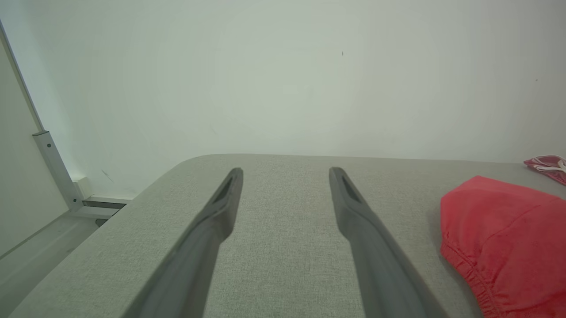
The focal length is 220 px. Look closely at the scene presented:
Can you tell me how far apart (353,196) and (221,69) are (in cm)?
66.0

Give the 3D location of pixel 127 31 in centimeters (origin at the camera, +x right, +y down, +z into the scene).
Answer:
(-46.4, -41.3, 60.9)

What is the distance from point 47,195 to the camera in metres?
0.680

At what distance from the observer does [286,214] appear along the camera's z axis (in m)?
0.321

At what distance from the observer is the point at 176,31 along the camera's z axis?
0.601 m

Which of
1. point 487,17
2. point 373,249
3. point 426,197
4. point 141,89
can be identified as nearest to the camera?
point 373,249

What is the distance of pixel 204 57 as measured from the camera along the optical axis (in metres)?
0.623

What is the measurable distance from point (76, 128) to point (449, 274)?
1108 mm

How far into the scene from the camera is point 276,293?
224 mm

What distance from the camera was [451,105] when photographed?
61.7 cm

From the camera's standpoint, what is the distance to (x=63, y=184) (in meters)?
0.723

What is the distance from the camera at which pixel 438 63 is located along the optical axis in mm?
576

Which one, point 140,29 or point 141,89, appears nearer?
point 140,29

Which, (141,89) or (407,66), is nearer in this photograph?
(407,66)

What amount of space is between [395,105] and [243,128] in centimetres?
47.5

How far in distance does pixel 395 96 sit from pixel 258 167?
18.32 inches

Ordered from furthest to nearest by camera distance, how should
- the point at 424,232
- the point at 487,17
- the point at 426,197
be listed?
the point at 487,17, the point at 426,197, the point at 424,232

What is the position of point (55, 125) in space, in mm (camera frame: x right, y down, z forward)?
(-845, -166, 750)

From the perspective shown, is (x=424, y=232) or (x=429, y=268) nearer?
(x=429, y=268)

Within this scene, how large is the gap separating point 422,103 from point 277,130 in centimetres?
44.3

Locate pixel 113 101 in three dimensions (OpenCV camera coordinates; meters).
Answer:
(-0.569, -0.230, 0.698)

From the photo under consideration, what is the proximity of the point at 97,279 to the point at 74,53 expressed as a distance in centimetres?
79.3

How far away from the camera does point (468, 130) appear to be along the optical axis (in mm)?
640
